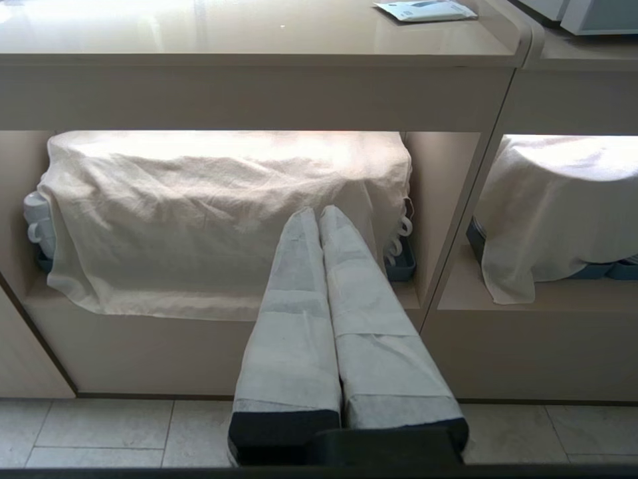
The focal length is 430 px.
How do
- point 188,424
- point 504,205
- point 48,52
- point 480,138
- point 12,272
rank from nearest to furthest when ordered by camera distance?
point 48,52
point 480,138
point 12,272
point 504,205
point 188,424

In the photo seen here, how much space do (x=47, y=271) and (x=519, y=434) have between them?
1.194 m

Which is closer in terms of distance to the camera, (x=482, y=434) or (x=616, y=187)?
(x=616, y=187)

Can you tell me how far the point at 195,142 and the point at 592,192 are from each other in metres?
0.760

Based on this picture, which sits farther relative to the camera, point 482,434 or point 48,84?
point 482,434

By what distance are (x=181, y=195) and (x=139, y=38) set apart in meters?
0.327

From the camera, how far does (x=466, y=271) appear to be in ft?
3.161

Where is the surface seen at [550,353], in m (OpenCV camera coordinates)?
(0.518, 0.257, 1.011)

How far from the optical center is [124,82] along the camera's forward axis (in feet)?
1.717

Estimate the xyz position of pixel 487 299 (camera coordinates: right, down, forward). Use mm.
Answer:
(343, 124, 916)

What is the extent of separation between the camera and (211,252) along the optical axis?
2.761 feet

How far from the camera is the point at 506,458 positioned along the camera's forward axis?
107.4 cm

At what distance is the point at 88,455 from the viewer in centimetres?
99.9

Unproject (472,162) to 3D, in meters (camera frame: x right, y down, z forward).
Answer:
(0.222, -0.112, 0.654)

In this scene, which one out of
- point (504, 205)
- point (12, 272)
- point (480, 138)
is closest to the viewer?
point (480, 138)

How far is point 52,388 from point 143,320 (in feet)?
1.320

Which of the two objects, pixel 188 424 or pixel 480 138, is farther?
pixel 188 424

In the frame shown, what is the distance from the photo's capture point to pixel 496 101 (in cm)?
58.4

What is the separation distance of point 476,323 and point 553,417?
18.56 inches

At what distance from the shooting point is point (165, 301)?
2.761 ft

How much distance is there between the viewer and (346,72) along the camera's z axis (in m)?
0.538

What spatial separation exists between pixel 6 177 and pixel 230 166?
0.414m

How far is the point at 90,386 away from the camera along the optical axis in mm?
1051
